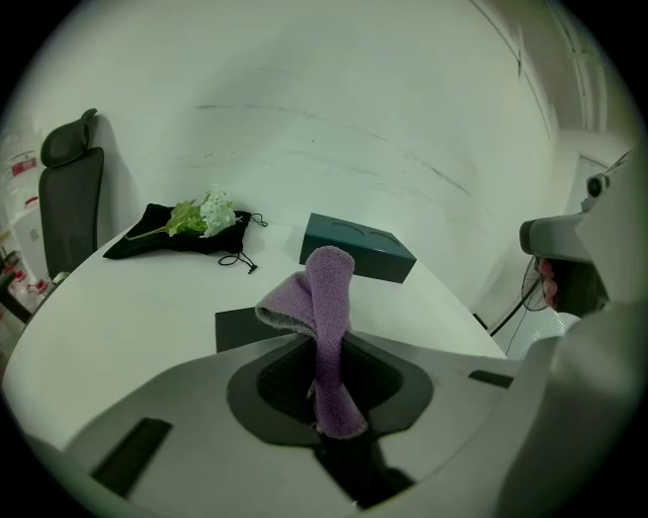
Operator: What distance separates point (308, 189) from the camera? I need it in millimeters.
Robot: Approx. 418 millimeters
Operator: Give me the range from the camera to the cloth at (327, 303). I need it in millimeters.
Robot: Approx. 100 millimeters
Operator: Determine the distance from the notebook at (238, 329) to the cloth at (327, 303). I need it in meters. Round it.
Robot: Approx. 0.12 meters
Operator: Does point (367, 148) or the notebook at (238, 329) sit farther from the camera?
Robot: Point (367, 148)
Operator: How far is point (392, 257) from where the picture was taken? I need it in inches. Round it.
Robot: Approx. 12 inches
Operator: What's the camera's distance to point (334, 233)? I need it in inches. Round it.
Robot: Approx. 12 inches
